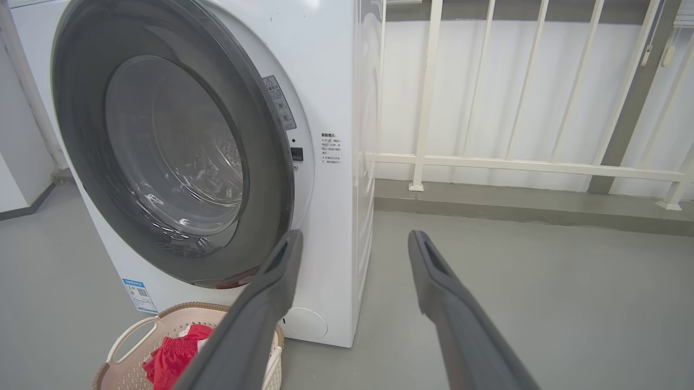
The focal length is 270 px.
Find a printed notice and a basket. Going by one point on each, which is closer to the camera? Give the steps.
Printed notice: pixel (331, 149), depth ≈ 40.4 cm
Basket: pixel (121, 375), depth ≈ 45.6 cm
Compare the depths: 40.4 < 45.6
Answer: printed notice
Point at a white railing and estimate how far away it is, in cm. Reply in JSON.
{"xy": [480, 163], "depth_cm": 124.6}
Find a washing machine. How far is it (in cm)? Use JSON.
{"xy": [256, 137], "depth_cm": 37.1}
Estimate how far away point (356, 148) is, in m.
0.417
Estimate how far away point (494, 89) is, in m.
1.163
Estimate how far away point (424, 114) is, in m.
1.186
